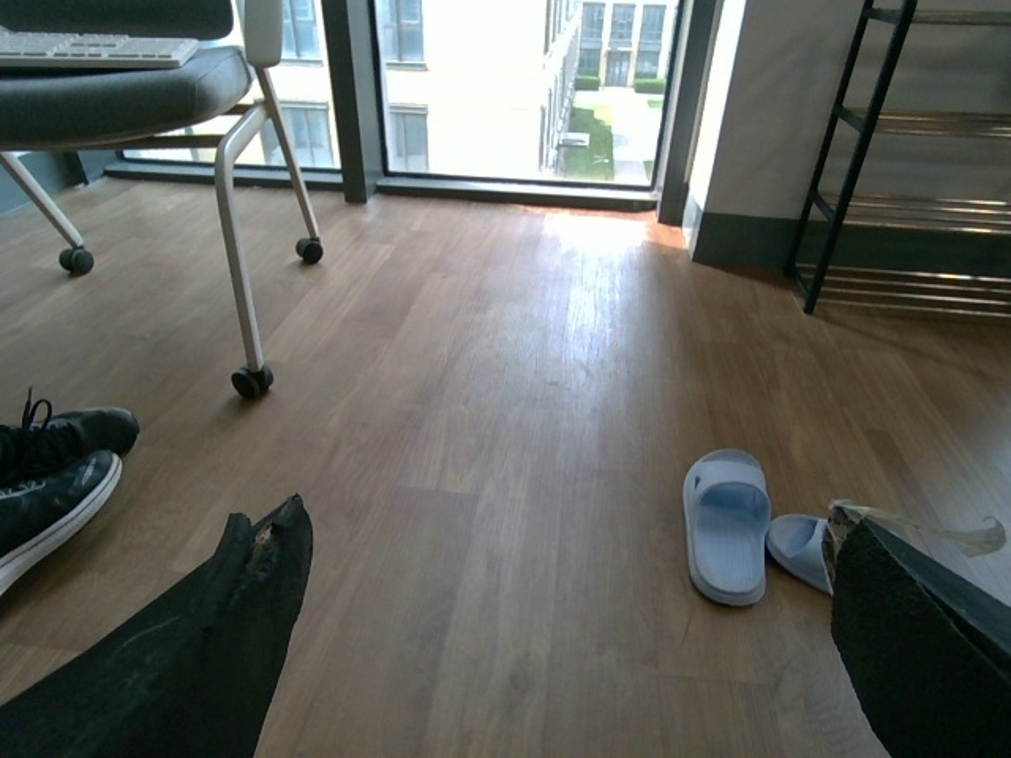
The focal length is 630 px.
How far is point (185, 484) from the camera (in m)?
0.80
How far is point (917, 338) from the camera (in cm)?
119.1
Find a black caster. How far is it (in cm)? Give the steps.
Position in the image: (250, 386)
Opposite edges: (233, 384), (272, 381)
Apparent size = sqrt((272 - 233)^2 + (384 - 381)^2) = 39 px
Real size: about 5.5 cm
Depth = focal length * real size / apparent size = 630 * 5.5 / 39 = 88.8 cm
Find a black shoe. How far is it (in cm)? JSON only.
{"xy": [43, 512], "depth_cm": 67.5}
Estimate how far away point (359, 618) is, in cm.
64.6
